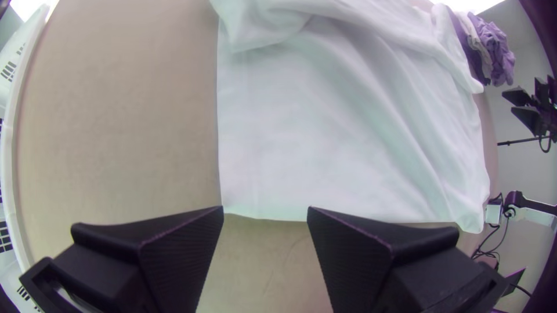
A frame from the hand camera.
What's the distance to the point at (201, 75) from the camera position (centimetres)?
Depth: 14.4cm.
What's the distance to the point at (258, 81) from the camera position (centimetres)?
Depth: 15.3cm.
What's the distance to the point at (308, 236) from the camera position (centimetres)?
Depth: 15.4cm.
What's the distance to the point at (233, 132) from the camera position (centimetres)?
Depth: 14.6cm.
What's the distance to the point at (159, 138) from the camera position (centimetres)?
Depth: 13.5cm.
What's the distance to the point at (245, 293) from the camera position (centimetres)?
Depth: 14.0cm.
